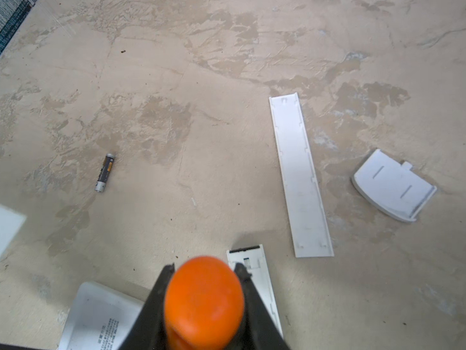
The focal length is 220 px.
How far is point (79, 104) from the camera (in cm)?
31.3
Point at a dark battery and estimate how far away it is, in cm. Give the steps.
Pixel: (108, 160)
Endpoints: (98, 191), (111, 154)
Size in the image = √((111 − 98)² + (191 − 154)²) = 39 px
Real size ≈ 4.3 cm
Depth = focal length × real size / size in the image = 220 × 4.3 / 39 = 24.3 cm
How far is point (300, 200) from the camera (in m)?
0.195
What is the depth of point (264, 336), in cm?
6.0
